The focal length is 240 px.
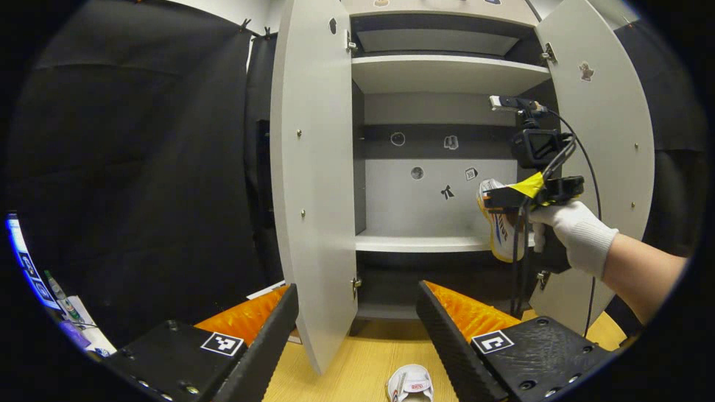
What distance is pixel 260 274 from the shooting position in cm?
115.1

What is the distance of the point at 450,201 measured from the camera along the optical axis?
28.89 inches

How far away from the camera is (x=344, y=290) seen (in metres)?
0.43

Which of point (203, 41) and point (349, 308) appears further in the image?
point (203, 41)

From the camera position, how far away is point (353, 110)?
54.4cm

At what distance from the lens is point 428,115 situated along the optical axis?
0.68 meters

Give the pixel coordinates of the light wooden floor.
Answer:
[350, 381]

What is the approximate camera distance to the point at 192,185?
2.669 feet

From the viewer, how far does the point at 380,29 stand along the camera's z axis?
47.8 centimetres

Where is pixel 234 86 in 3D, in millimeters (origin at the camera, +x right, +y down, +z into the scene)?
(-617, -629, 920)

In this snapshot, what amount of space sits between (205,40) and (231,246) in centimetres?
113.9

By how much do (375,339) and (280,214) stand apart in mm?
530

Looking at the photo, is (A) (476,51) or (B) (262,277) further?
(B) (262,277)

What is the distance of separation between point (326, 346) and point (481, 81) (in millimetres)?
777

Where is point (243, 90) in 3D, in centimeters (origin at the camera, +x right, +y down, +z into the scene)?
(-58.8, -62.7, 97.2)

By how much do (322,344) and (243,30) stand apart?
151.8 cm

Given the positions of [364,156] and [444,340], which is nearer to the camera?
[444,340]

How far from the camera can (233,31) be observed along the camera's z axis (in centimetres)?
78.5
